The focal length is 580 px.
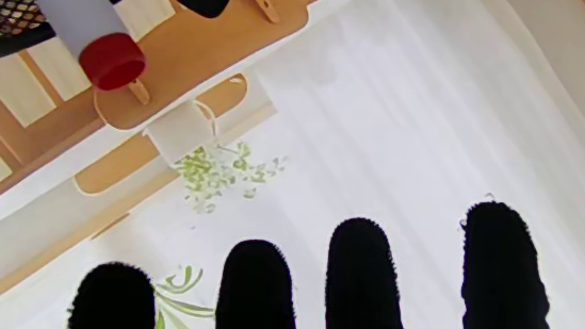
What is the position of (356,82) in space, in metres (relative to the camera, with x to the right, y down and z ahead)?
(0.053, -0.066, 0.466)

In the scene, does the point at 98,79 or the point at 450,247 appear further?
the point at 450,247

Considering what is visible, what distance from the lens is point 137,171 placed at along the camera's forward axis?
1.504ft

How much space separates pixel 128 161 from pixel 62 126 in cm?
5.5

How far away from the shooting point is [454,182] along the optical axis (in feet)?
1.500

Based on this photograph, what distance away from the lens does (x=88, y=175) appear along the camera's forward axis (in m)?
0.462

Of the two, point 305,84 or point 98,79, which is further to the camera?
point 305,84

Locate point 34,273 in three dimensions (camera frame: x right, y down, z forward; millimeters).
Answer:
(-184, 80, 459)

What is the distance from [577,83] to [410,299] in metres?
0.238

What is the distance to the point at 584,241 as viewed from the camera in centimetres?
45.6

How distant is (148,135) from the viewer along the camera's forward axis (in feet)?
1.508

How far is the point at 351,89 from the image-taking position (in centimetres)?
46.4

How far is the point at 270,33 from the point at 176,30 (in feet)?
0.232

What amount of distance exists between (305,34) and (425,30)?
0.331ft

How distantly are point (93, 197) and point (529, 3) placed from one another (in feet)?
1.280

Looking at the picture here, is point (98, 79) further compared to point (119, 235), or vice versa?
point (119, 235)

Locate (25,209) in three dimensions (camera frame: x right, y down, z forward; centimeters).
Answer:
(-19.1, 3.3, 46.2)

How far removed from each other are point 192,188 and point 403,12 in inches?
8.76

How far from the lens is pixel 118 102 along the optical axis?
0.463m

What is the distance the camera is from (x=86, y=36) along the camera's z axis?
0.464 feet

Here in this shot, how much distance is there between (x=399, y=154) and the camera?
1.502ft
